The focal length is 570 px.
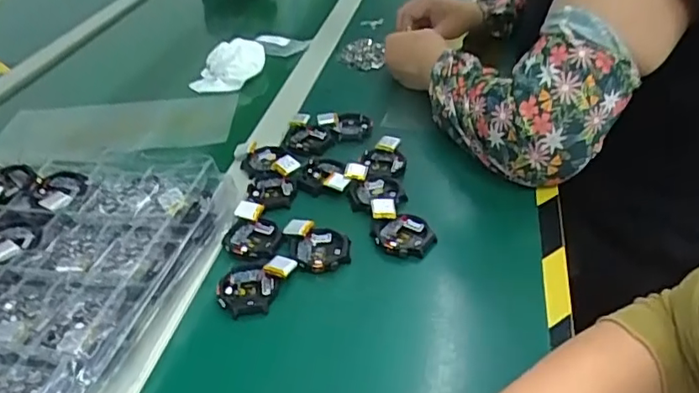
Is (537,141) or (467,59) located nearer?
(537,141)

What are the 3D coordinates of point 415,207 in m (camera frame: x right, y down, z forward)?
(0.071, 0.012, 0.617)

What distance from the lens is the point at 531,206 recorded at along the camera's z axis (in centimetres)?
58.2

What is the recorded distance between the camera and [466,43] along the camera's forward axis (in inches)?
31.29

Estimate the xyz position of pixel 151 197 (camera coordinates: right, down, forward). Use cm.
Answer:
(-18.1, 0.1, 52.5)

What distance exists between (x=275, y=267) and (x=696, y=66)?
44.3 cm

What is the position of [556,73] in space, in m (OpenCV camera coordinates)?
(0.184, -0.109, 0.514)

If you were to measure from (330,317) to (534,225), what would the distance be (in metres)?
0.26

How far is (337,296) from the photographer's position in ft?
1.56

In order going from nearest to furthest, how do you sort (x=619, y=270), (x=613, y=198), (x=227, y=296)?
1. (x=227, y=296)
2. (x=613, y=198)
3. (x=619, y=270)

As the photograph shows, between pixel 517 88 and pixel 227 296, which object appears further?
pixel 517 88

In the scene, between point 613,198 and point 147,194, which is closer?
point 147,194

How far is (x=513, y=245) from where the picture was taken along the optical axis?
0.62 meters

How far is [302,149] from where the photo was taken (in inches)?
24.90

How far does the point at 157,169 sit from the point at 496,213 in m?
0.34

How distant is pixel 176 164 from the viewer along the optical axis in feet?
1.79

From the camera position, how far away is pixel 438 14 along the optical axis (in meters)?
0.75

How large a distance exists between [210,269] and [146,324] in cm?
8.3

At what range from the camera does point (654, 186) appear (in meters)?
0.67

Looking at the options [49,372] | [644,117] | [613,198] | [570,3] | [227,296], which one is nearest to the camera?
[49,372]

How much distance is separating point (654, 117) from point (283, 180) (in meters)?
0.38

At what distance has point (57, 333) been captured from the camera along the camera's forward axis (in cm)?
40.3
